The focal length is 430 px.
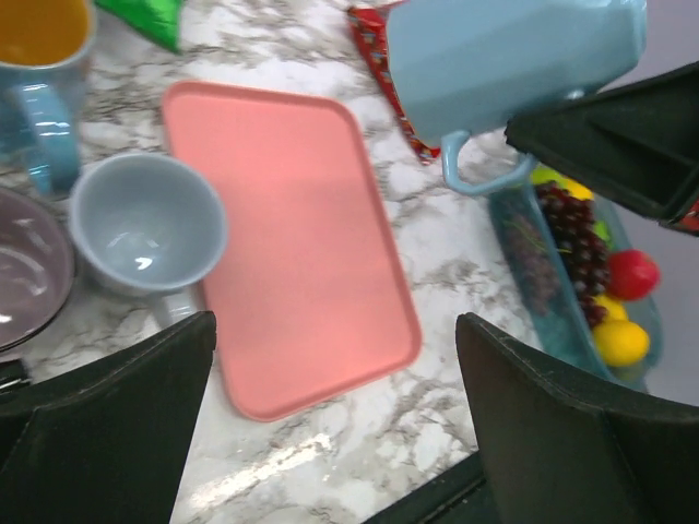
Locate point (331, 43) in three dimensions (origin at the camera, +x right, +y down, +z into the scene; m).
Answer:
(-0.026, -0.278, 0.528)

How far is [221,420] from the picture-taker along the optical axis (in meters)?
0.331

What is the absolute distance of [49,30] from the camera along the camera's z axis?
0.250 m

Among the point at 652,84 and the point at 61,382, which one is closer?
the point at 61,382

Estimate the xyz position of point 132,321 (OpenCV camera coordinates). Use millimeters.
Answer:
(-162, 40, 314)

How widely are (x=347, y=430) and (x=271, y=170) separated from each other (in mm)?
258

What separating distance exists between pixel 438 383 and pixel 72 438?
17.23 inches

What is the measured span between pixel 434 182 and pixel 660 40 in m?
0.467

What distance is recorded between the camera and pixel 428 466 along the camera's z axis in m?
0.436

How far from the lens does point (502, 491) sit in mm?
105

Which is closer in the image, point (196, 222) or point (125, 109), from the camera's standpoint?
point (196, 222)

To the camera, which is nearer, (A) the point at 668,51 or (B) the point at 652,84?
(B) the point at 652,84

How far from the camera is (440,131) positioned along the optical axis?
23.5cm

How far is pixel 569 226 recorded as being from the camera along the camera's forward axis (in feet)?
1.946

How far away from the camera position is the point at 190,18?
0.416 meters

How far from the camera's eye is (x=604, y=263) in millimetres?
591

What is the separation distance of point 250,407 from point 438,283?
10.77 inches
